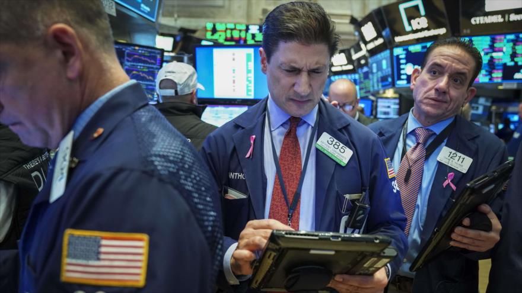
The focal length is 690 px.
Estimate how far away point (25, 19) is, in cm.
87.2
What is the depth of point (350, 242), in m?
1.015
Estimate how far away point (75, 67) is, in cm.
89.0
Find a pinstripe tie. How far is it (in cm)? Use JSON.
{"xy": [412, 174], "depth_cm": 158.2}
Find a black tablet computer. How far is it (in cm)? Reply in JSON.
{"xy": [463, 211], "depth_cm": 132.3}
